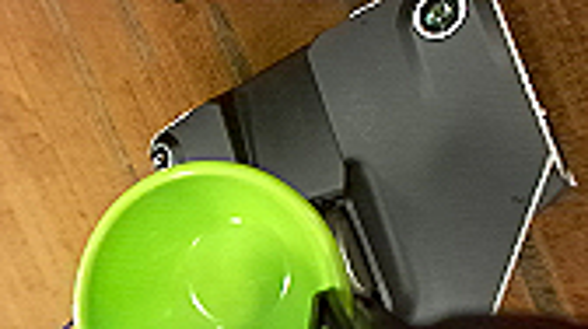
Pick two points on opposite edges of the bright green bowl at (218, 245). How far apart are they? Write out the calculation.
True size ≈ 11.2 cm
Edge pixels: (85, 245), (337, 245)
Apparent size = 337 - 85 = 252 px
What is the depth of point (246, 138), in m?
0.583
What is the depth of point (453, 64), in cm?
37.1
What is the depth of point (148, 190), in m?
0.139
